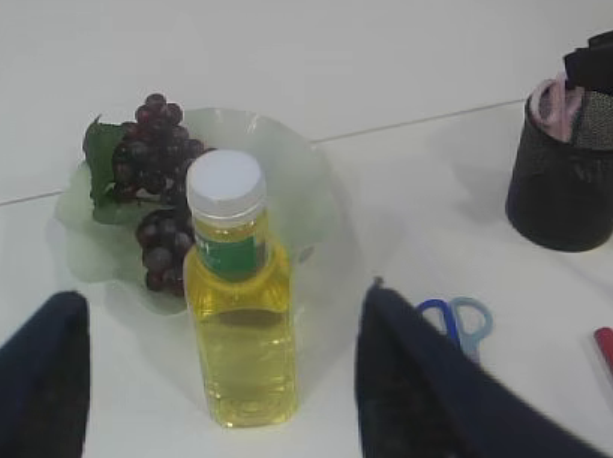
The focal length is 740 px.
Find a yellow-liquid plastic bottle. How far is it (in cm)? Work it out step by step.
Pixel: (236, 267)
Opposite edges: (186, 291), (290, 285)
Apparent span = √((290 − 186)² + (291 − 285)²) = 104 px
Actual span ≈ 5.7 cm
Depth = focal length × actual span / apparent span = 740 × 5.7 / 104 = 40.6 cm
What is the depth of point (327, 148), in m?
0.672
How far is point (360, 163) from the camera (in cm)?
65.5
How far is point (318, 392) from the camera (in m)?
0.496
